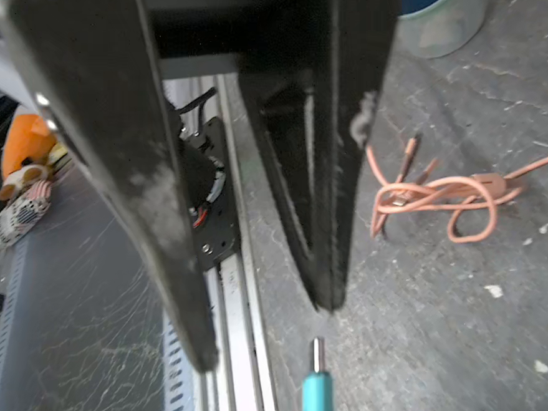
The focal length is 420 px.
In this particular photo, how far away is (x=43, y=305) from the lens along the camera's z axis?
2.214 feet

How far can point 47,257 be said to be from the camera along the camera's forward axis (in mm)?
735

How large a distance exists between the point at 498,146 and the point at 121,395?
44.5 centimetres

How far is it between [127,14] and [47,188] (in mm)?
817

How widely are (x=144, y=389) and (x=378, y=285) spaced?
10.99 inches

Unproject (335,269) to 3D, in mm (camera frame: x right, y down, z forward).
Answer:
(16, 15, 107)

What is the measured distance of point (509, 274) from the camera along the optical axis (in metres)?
0.27

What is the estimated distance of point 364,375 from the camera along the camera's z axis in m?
0.31

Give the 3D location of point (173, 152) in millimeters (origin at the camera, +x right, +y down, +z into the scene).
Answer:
(-21, -11, 94)

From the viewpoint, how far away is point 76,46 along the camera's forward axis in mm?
79

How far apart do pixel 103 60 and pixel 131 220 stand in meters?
0.03

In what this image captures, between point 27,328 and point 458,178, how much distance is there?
25.83 inches

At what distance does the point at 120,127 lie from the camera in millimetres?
86

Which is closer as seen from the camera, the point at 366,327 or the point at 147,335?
the point at 366,327

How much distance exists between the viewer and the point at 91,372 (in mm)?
529

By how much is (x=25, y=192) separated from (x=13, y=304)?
7.20 inches

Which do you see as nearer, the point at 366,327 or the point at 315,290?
the point at 315,290

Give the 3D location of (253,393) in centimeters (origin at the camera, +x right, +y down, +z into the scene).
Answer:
(-1.6, 15.2, 36.8)

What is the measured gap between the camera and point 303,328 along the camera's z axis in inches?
14.22

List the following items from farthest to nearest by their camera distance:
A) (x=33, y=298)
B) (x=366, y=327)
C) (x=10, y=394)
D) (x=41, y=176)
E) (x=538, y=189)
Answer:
(x=41, y=176) → (x=33, y=298) → (x=10, y=394) → (x=366, y=327) → (x=538, y=189)

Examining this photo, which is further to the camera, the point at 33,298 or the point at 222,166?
the point at 33,298

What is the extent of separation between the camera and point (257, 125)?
0.13 meters

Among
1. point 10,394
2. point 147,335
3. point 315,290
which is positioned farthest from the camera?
point 10,394
